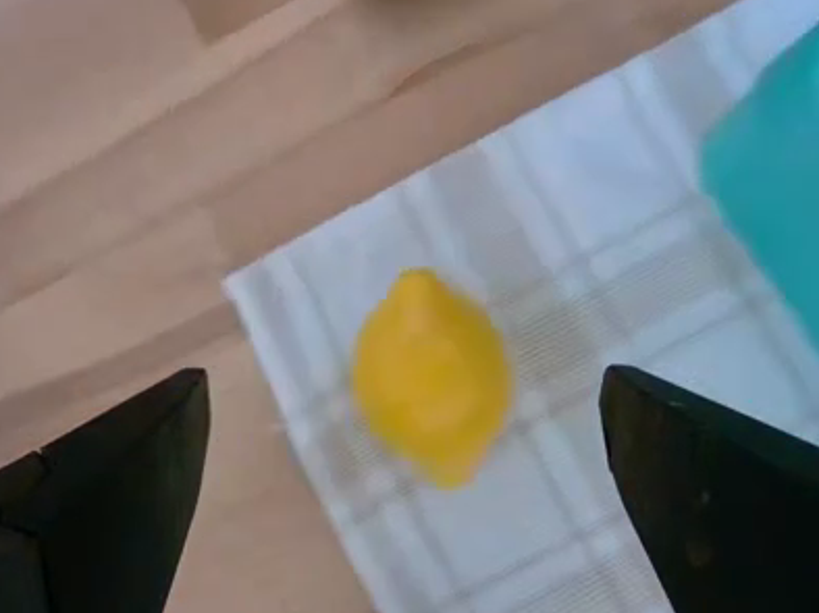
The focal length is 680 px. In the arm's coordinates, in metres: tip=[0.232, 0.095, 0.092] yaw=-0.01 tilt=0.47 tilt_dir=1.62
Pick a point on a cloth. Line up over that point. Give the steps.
Cloth: at (558, 219)
Going straight down, the gripper lands at: (374, 386)
Gap right in the picture ≈ 0.058 m
Gap up in the picture ≈ 0.051 m
Picture right, in the arm's axes = (cos(yaw), sin(yaw)) = (cos(-0.01), sin(-0.01)) = (1.000, -0.010)
Picture up, in the arm's axes = (-sin(yaw), cos(yaw)) = (0.010, 1.000)
Move = gap right × picture right + gap up × picture up = 0.058 × (1.000, -0.010) + 0.051 × (0.010, 1.000) = (0.059, 0.050) m
New position = tip + move = (0.232, 0.095) + (0.059, 0.050) = (0.291, 0.145) m
Length of the move = √(0.059² + 0.050²) = 0.077 m
Already lined up (within 0.02 m)? 0.077 ≥ 0.02, so no
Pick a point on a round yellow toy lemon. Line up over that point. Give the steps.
Round yellow toy lemon: at (429, 356)
Going straight down, the gripper lands at: (374, 386)
Gap right in the picture ≈ 0.014 m
Gap up in the picture ≈ 0.008 m
Picture right, in the arm's axes = (cos(yaw), sin(yaw)) = (cos(-0.01), sin(-0.01)) = (1.000, -0.010)
Picture up, in the arm's axes = (-sin(yaw), cos(yaw)) = (0.010, 1.000)
Move = gap right × picture right + gap up × picture up = 0.014 × (1.000, -0.010) + 0.008 × (0.010, 1.000) = (0.014, 0.008) m
New position = tip + move = (0.232, 0.095) + (0.014, 0.008) = (0.246, 0.103) m
Length of the move = √(0.014² + 0.008²) = 0.016 m
Already lined up (within 0.02 m)? 0.016 < 0.02, so yes
